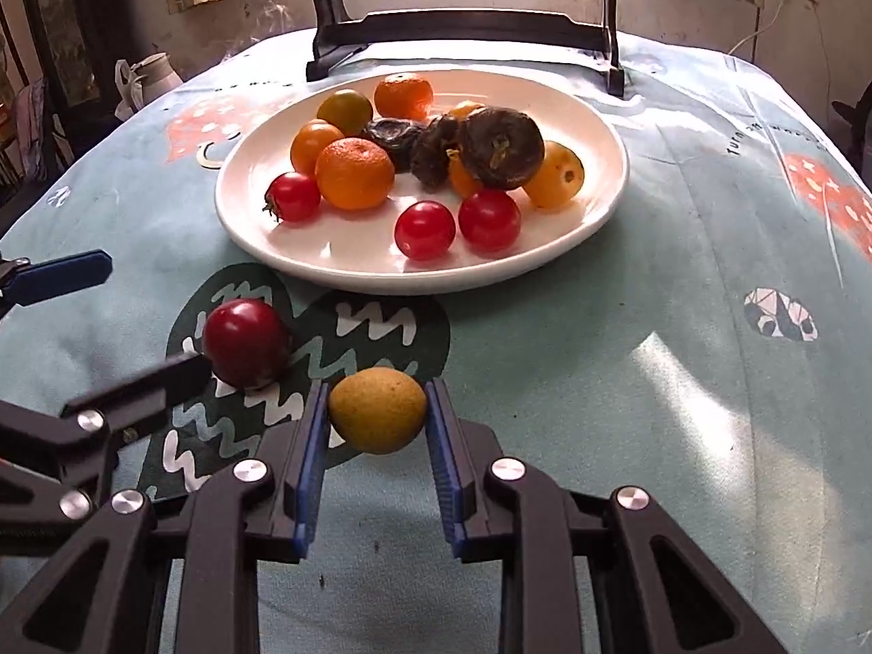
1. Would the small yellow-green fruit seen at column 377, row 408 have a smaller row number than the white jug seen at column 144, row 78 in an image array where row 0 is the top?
no
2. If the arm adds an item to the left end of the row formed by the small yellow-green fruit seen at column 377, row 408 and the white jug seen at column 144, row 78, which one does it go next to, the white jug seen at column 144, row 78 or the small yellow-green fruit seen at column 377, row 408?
the white jug
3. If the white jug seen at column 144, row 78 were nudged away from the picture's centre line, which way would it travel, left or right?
left
